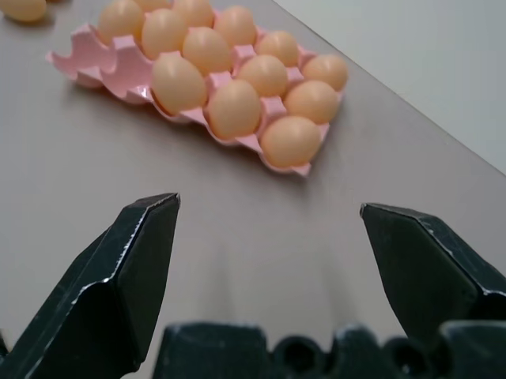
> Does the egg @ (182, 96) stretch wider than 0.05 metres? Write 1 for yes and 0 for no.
0
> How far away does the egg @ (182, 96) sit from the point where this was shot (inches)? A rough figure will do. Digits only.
9
